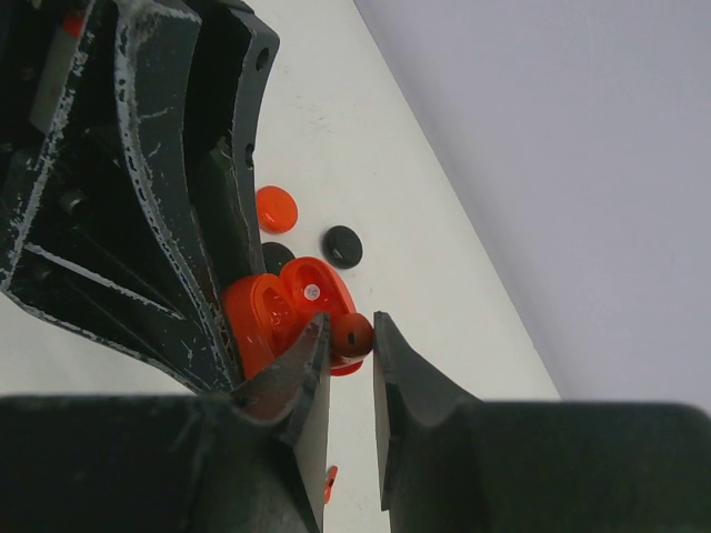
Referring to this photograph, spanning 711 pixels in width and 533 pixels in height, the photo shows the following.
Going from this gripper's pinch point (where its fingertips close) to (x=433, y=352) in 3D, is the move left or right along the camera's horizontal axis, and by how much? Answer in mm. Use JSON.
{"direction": "right", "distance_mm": 95}

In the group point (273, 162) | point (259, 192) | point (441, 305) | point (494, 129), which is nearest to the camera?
point (259, 192)

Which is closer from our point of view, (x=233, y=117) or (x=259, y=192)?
(x=233, y=117)

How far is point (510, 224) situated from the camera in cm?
68.0

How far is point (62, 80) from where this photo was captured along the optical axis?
0.106 metres

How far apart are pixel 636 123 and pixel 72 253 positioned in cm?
63.0

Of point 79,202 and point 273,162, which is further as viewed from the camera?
point 273,162

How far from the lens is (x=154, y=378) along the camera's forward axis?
0.313 metres

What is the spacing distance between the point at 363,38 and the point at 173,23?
677mm

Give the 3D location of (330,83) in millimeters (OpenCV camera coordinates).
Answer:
(-37, -254, 588)

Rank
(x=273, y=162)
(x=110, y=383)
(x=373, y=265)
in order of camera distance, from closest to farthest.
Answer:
(x=110, y=383) → (x=273, y=162) → (x=373, y=265)

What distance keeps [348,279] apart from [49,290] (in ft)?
1.156

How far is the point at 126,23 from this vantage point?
90 millimetres

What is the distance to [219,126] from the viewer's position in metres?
0.141

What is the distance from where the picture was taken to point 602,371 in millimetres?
656

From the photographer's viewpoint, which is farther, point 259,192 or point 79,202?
point 259,192

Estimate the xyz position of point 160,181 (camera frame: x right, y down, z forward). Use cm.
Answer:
(-5.2, -2.3, 11.4)

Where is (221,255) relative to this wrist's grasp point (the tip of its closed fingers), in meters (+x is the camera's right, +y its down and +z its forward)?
(-0.047, -0.023, 0.006)

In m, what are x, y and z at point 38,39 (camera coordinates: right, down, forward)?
(-0.076, -0.055, 0.102)

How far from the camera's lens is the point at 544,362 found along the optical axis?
0.708m

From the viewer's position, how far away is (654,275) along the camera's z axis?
57.8 centimetres

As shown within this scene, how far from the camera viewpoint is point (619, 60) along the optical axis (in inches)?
21.06

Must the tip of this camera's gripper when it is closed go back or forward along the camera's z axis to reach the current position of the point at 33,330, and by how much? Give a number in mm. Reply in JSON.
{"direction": "forward", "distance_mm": 127}

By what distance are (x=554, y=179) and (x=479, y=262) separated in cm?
16.2

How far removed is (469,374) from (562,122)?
0.369m

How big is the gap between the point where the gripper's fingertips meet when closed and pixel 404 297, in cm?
38.4

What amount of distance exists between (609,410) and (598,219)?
655 mm
